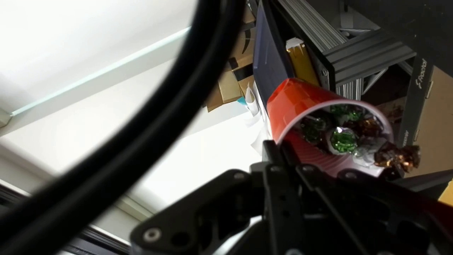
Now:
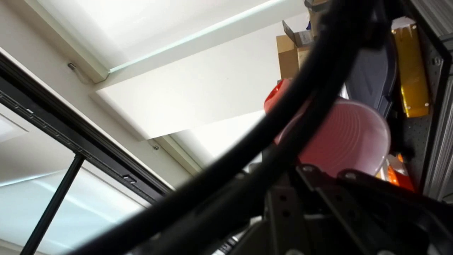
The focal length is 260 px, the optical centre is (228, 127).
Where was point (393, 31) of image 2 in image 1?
[288, 50]
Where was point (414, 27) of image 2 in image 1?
[303, 45]
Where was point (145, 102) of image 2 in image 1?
[61, 144]
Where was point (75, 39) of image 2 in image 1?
out of view
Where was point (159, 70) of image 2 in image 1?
[73, 107]
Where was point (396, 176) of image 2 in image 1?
hidden
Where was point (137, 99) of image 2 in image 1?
[50, 142]
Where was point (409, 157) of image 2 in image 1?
hidden
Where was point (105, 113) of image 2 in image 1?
[10, 164]
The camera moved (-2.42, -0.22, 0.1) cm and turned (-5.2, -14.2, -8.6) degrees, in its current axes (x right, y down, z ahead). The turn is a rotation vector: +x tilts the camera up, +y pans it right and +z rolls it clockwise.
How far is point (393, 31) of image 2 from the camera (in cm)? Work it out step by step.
Match in image 1: (288, 50)
Lens distortion: small
With the camera's turn undone = (288, 50) rotated by (5.2, 14.2, 8.6) degrees = (380, 31)
Disparity in x = 380 − 393 = -13 px
Pixels from centre = 380 − 228 = 152 px
Depth = (focal length × move right − pixels from centre × move ahead) / disparity = (260 × (-2.42) − 152 × 0.1) / (-13) = (-629.2 − 15.2) / (-13) = -644.4 / (-13) = 49.6 cm
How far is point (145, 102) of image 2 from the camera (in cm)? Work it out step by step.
Match in image 1: (61, 144)
Lens distortion: small
With the camera's turn undone = (61, 144) rotated by (5.2, 14.2, 8.6) degrees = (142, 102)
Disparity in x = 142 − 145 = -3 px, too small to triangulate
Estimated depth ≈ 201.5 cm
